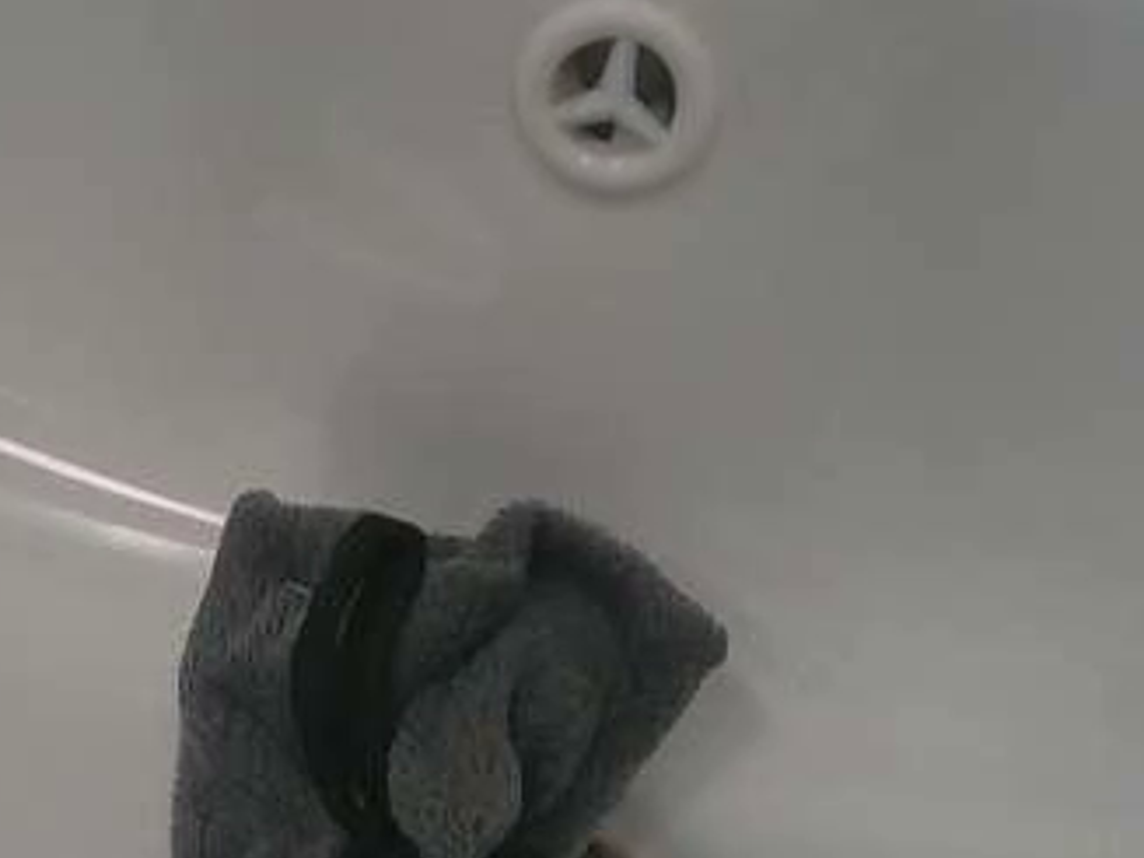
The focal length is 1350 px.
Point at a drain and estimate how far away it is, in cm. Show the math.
Location: (613, 78)
Endpoints: (519, 94), (711, 94)
Size in pixels = 711 - 519 = 192 px
Real size: about 2.6 cm
Depth = focal length * real size / size in pixels = 1350 * 2.6 / 192 = 18.3 cm
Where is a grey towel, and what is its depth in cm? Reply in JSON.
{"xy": [558, 709], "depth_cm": 18.6}
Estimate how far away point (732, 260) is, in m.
0.189
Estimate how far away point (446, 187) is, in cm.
19.8
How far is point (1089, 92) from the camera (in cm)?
16.4
